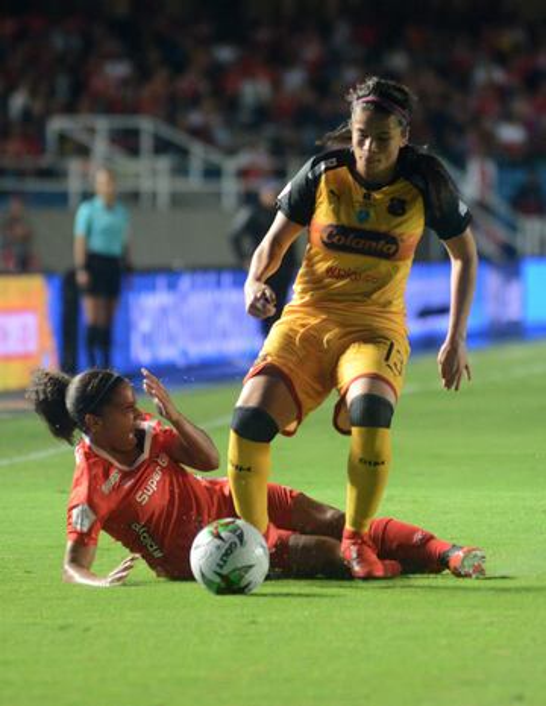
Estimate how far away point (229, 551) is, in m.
14.586
